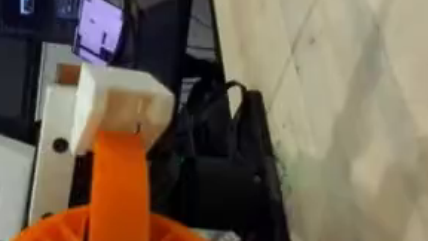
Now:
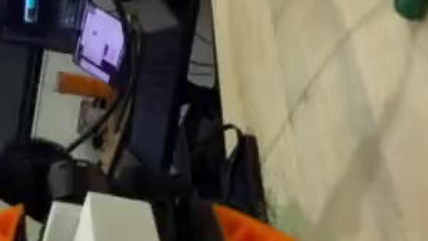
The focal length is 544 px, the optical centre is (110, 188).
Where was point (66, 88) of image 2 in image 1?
[66, 80]
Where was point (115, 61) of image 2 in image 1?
[113, 48]
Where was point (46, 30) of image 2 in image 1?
[43, 22]
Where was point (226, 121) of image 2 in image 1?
[229, 79]
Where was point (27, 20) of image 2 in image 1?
[24, 12]
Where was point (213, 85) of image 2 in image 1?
[214, 58]
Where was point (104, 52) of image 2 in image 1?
[102, 40]
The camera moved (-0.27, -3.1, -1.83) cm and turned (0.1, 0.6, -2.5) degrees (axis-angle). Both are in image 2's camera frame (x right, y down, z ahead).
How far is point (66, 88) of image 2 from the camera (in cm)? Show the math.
Match in image 1: (66, 80)
Lens distortion: small
Corrected for the turn = (66, 80) rotated by (-0.1, -0.6, 2.5) degrees = (65, 79)
Disparity in y = 79 - 88 = -9 px, too small to triangulate
Estimated depth ≈ 204.4 cm
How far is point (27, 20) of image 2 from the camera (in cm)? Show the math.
Match in image 1: (24, 12)
Lens distortion: small
Corrected for the turn = (24, 12) rotated by (-0.1, -0.6, 2.5) degrees = (26, 9)
Disparity in y = 9 - 20 = -11 px
Pixels from centre = 9 - 188 = -179 px
Depth = (focal length * move down - pixels from centre * move ahead) / disparity = (544 * (-3.1) - (-179) * (-1.83)) / (-11) = (-1686.4 - 327.57) / (-11) = -2013.97 / (-11) = 183.1 cm
